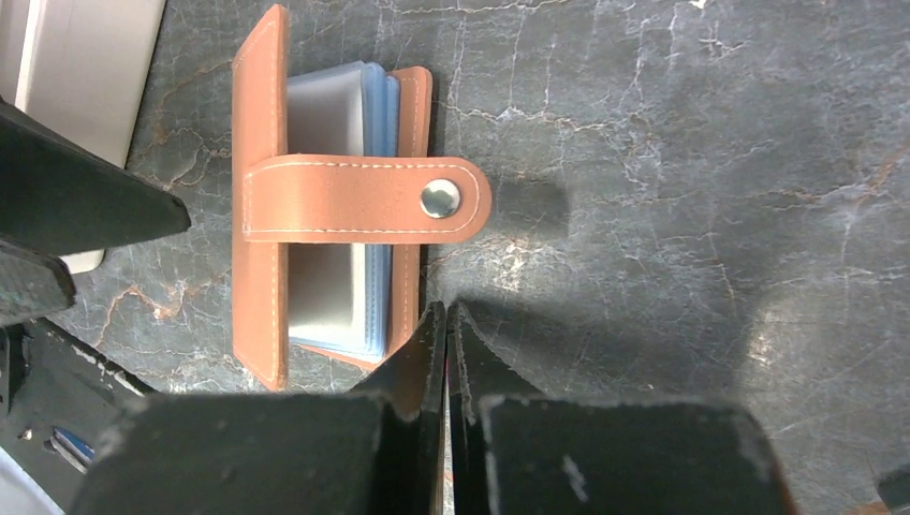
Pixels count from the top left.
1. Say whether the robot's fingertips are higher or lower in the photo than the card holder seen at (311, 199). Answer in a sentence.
In the photo, the robot's fingertips appear lower than the card holder seen at (311, 199).
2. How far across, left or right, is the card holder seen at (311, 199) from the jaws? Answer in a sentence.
Laterally, the card holder seen at (311, 199) lies away from the gripper tips by 3.0 cm left.
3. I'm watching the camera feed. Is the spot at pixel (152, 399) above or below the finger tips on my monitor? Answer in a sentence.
In the photo, the spot at pixel (152, 399) is below the finger tips.
